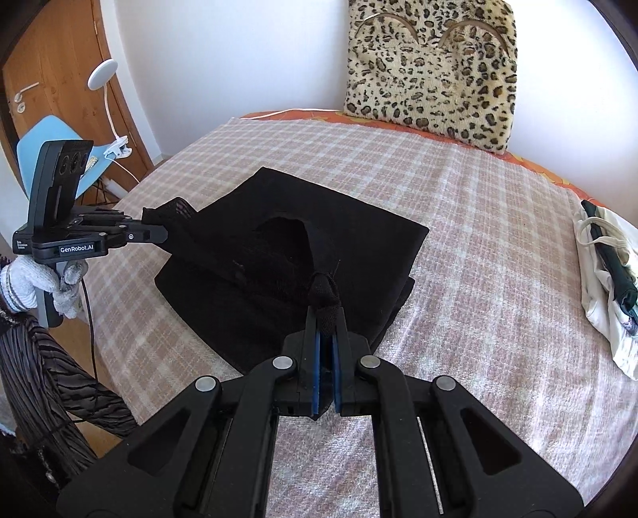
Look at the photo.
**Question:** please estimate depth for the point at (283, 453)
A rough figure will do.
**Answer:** 12 centimetres

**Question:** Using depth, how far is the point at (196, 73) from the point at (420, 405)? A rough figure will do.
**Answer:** 119 centimetres

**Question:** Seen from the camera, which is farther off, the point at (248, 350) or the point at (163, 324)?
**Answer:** the point at (163, 324)

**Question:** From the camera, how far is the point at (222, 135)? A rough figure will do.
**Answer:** 53 centimetres

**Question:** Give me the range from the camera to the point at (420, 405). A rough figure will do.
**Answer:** 6 centimetres

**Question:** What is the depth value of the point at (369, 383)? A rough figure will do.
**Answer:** 7 centimetres

